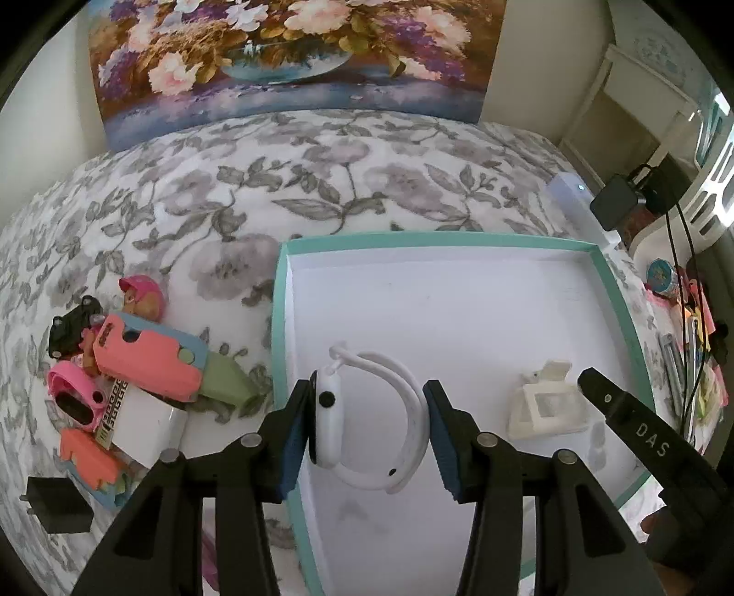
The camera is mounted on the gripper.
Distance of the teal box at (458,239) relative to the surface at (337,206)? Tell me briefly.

10.3 cm or so.

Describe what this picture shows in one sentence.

A black two-fingered gripper holds a white watch over a white tray with a teal rim, on a table with a floral cloth and a pile of small colourful objects to the left.

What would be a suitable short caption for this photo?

A gripper holding a white watch above a teal-rimmed tray.

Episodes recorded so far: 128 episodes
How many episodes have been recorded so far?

So far, 128 episodes have been recorded.

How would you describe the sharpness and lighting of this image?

Slightly soft, with even indoor lighting

